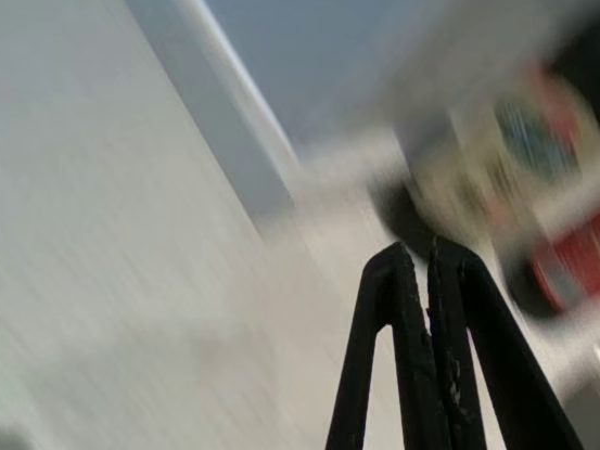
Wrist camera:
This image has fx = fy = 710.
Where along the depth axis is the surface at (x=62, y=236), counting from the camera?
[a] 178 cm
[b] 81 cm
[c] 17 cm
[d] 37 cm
d

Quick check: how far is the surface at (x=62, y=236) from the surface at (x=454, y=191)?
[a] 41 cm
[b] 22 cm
b

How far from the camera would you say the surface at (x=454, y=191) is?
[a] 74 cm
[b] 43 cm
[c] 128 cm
b

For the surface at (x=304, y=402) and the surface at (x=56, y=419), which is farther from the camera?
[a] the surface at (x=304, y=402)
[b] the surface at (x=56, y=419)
a

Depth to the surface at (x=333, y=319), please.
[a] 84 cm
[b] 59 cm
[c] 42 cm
c

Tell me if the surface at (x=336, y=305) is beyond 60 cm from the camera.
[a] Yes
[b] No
b

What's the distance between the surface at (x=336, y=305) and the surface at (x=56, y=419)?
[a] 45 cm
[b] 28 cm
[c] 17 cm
c

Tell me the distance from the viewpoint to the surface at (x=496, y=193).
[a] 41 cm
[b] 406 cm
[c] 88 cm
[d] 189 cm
a

